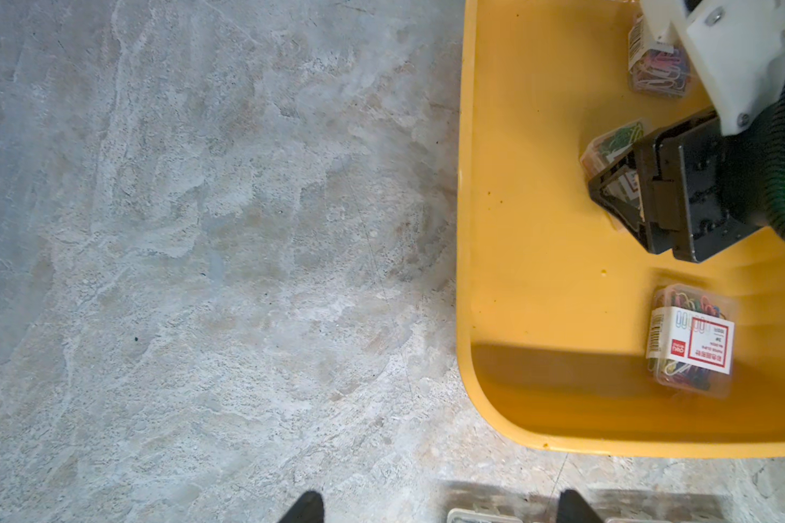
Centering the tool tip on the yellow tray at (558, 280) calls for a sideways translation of 9 cm right.
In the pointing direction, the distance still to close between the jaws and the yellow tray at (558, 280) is 19 cm.
